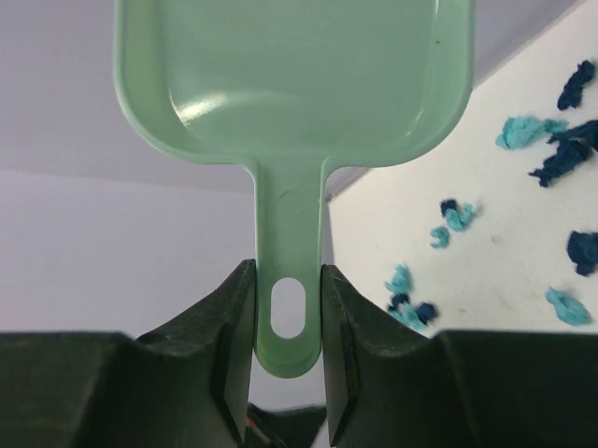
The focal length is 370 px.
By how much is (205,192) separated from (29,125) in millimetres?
399

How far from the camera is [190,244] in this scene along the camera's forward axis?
0.895 meters

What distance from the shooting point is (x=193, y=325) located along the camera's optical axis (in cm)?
8.2

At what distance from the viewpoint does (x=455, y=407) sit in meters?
0.032

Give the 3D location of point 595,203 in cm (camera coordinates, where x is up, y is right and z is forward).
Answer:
(2.3, 35.5, 43.2)

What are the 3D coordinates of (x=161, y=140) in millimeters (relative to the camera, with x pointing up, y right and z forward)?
(30, -49, 132)

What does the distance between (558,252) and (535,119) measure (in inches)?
7.38

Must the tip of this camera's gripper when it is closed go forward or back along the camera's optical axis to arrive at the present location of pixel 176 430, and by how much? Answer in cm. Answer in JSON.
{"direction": "back", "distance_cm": 9.6}

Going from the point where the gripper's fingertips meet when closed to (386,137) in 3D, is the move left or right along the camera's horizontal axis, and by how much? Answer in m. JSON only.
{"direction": "right", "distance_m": 0.038}

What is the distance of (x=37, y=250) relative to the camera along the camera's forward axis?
75.6 centimetres

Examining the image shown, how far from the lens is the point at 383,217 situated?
2.664ft

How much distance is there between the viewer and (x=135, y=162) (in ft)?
2.623

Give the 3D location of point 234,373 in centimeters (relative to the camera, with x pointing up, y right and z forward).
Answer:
(-3.4, -1.4, 8.2)

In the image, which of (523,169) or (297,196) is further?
(523,169)

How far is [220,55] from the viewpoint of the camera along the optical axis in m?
0.143

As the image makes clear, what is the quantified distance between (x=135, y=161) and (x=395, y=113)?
760 mm

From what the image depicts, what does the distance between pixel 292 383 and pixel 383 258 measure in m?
0.379

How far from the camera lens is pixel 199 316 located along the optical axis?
3.46 inches

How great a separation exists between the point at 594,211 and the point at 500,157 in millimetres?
157

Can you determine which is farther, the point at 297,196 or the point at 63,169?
the point at 63,169

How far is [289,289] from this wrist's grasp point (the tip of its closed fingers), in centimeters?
82.9

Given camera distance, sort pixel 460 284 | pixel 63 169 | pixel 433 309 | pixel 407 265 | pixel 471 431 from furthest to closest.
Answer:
pixel 63 169, pixel 407 265, pixel 433 309, pixel 460 284, pixel 471 431

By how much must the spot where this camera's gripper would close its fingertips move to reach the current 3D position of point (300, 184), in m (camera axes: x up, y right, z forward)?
(0.033, 0.004, -0.014)

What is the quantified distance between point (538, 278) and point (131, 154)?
2.489ft

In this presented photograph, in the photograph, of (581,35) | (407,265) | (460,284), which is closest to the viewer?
(581,35)

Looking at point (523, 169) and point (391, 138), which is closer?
point (391, 138)

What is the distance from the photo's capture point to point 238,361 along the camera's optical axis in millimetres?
90
